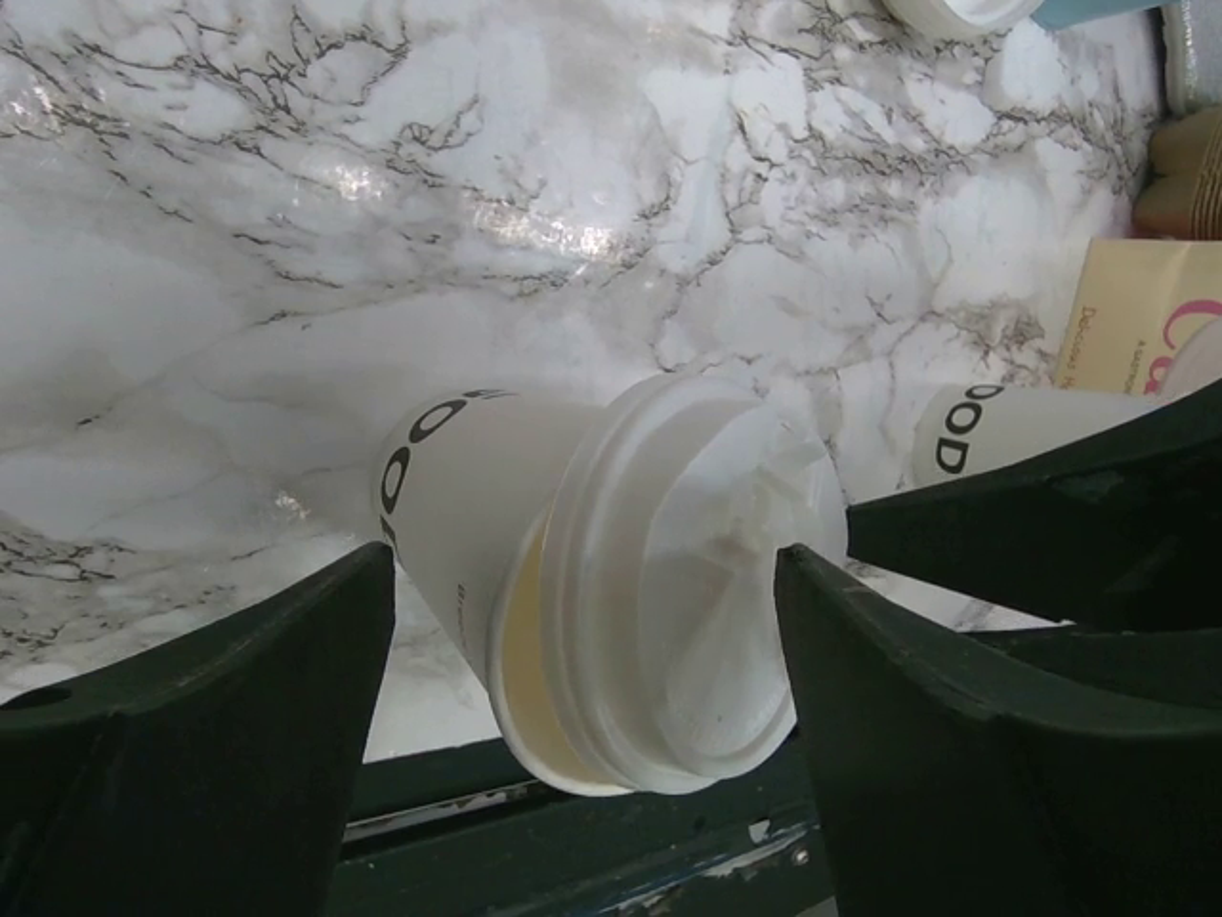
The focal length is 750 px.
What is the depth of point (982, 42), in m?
0.356
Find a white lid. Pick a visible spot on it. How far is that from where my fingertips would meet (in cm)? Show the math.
Where the fingertips would meet: at (583, 562), depth ≈ 14.9 cm
White lid: at (684, 488), depth ≈ 13.9 cm
Forward = object depth − fingertip depth = 13.9 − 14.9 = -1.0 cm
Right of the fingertips ≈ 1.9 cm
Down from the fingertips ≈ -1.5 cm
Total distance = √(forward² + right² + down²) = √((-1.0)² + 1.9² + (-1.5)²) = 2.6 cm
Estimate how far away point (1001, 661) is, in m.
0.087
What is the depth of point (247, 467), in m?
0.209
